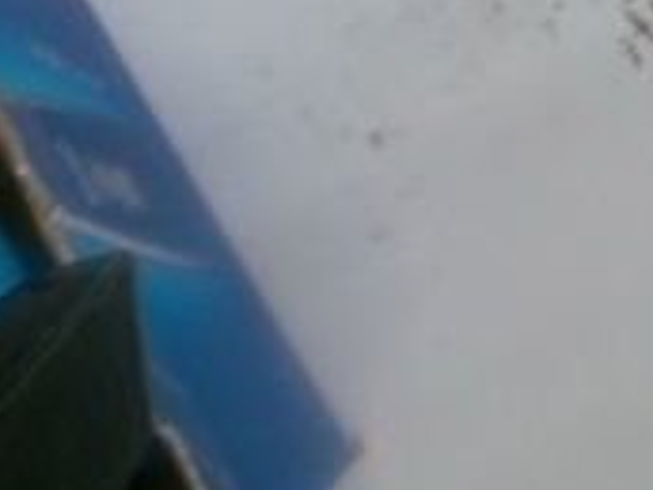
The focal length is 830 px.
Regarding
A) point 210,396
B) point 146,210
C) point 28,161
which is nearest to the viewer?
point 28,161

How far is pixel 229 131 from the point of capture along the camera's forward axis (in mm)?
376

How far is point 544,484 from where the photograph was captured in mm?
346

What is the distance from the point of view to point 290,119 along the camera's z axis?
1.217 ft

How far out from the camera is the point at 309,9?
0.372 m

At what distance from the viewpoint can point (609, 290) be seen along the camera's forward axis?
0.344 meters

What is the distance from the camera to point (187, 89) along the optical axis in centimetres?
38.0

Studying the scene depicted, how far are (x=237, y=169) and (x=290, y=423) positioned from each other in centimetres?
12.5

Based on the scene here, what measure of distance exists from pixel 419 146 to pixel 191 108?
10.4cm

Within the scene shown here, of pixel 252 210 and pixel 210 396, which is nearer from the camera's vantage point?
pixel 210 396

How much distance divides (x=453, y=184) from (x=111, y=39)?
168mm

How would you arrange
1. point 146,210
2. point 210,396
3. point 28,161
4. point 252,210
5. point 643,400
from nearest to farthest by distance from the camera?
1. point 28,161
2. point 210,396
3. point 146,210
4. point 643,400
5. point 252,210

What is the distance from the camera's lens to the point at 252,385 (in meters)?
0.287

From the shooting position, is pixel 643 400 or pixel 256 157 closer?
pixel 643 400

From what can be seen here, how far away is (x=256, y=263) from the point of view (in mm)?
371

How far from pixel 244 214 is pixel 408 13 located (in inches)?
4.50

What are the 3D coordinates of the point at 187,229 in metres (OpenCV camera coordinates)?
(-0.052, -0.006, 0.321)

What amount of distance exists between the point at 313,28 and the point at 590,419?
21.0 centimetres

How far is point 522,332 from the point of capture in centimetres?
35.0

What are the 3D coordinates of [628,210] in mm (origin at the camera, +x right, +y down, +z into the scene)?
(130, -15, 344)

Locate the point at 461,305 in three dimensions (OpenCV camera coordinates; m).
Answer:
(0.059, 0.026, 0.355)

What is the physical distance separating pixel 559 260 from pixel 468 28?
0.109m

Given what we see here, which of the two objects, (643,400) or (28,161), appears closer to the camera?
(28,161)
